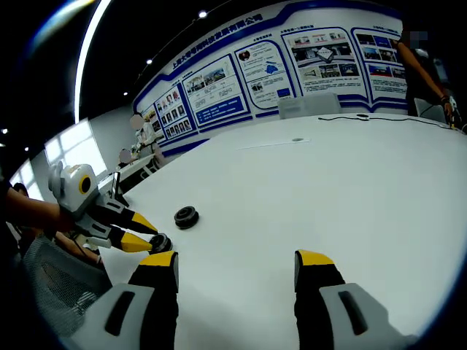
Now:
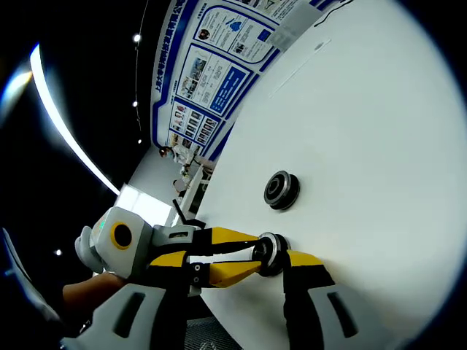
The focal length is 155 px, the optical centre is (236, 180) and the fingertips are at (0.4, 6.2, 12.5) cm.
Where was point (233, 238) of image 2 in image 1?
[144, 223]
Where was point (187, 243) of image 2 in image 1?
[117, 212]
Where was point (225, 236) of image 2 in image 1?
[140, 220]
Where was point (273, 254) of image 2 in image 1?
[160, 245]
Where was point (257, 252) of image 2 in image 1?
[153, 240]
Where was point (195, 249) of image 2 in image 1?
[120, 219]
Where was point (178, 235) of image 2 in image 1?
[113, 205]
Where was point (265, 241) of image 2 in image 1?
[160, 237]
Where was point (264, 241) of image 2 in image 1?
[159, 236]
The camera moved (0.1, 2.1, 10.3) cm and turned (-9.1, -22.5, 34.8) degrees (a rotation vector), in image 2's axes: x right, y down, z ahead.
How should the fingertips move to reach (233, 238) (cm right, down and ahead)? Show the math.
In image 1: (144, 223)
Lens distortion: too large to triangulate
Depth ≈ 14.2 cm
Right of the camera ≈ -0.3 cm
Down from the camera ≈ 5.6 cm
Offset = (right, down, depth) − fingertips = (-0.3, 5.6, 14.2) − (0.4, 6.2, 12.5) = (-0.7, -0.6, 1.7) cm
Between the fingers? no
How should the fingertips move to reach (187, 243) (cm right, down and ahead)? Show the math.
In image 1: (117, 212)
Lens distortion: too large to triangulate
Depth ≈ 14.7 cm
Right of the camera ≈ -5.1 cm
Down from the camera ≈ 6.6 cm
Offset = (right, down, depth) − fingertips = (-5.1, 6.6, 14.7) − (0.4, 6.2, 12.5) = (-5.5, 0.4, 2.2) cm
Between the fingers? no
